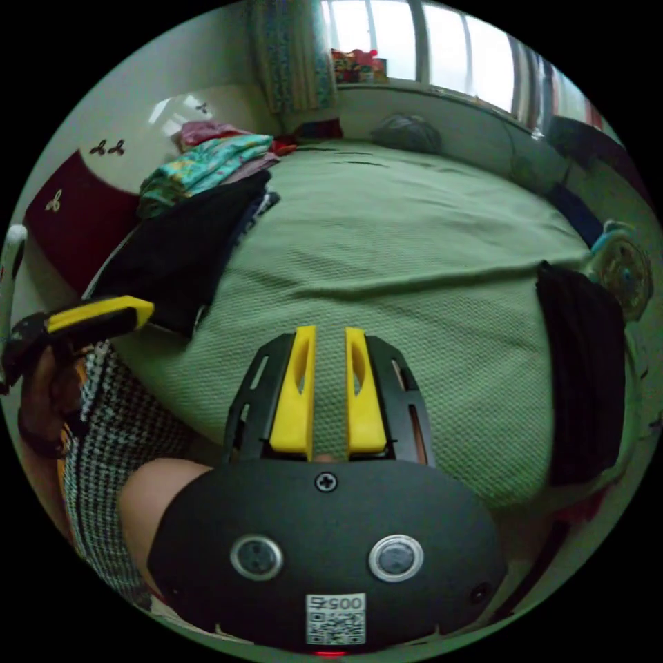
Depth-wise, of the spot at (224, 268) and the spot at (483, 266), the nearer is the spot at (483, 266).
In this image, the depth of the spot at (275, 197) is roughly 0.398 meters.
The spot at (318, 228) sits 0.328 meters from the camera.
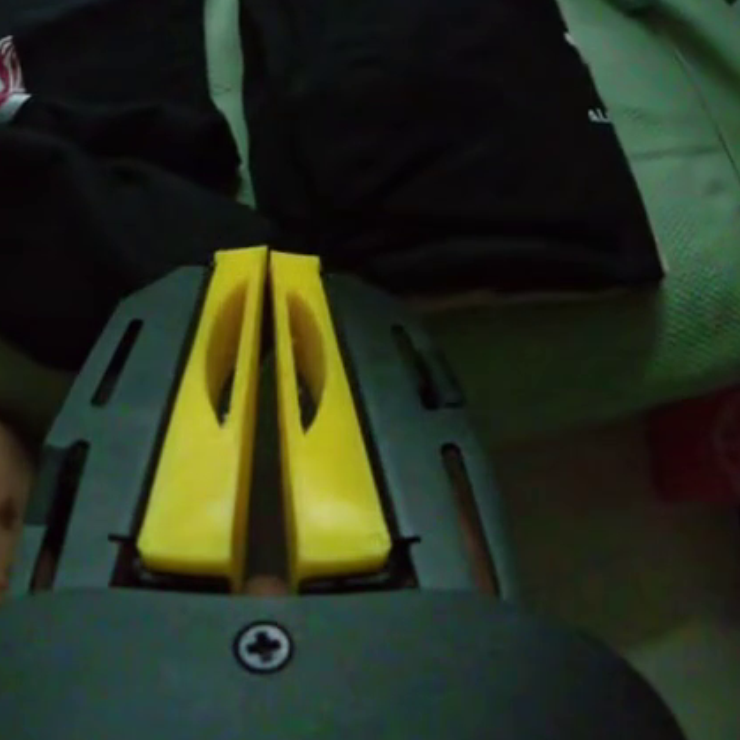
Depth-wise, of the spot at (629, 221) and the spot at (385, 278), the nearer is the spot at (385, 278).
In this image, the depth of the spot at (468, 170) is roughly 0.270 meters.
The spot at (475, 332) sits 0.324 meters from the camera.
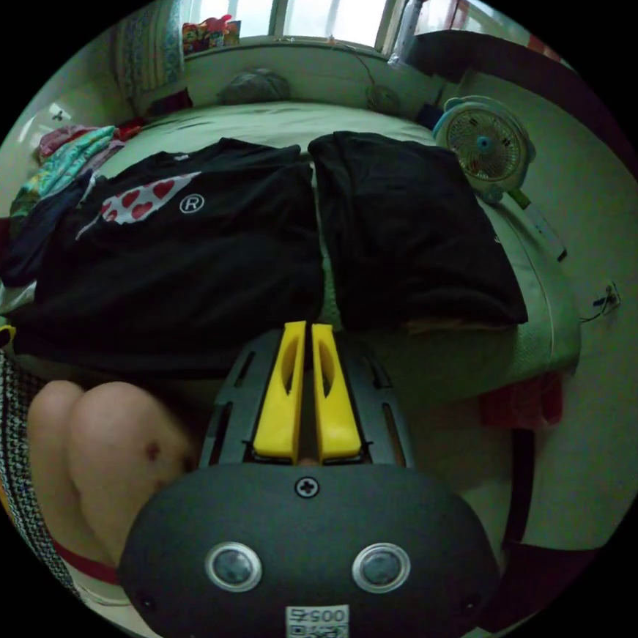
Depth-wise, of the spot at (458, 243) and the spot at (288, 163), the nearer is the spot at (458, 243).
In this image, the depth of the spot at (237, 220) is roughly 0.250 meters.
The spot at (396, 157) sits 0.239 meters from the camera.
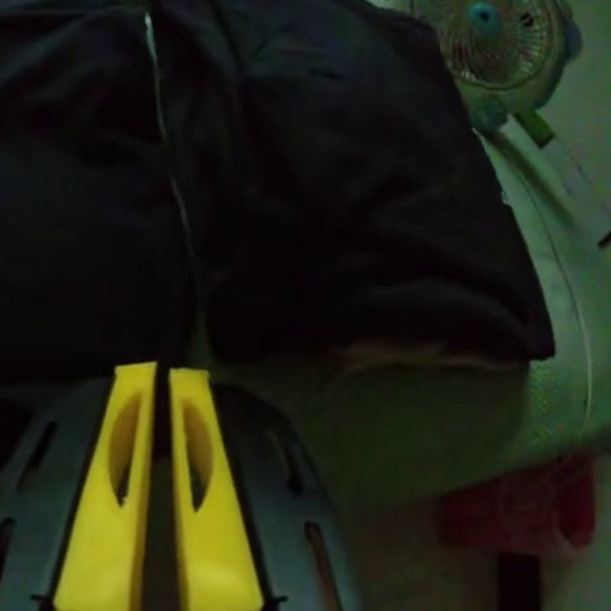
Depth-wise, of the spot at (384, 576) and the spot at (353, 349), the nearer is the spot at (353, 349).
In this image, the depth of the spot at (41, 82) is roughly 0.205 meters.
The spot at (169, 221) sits 0.199 meters from the camera.
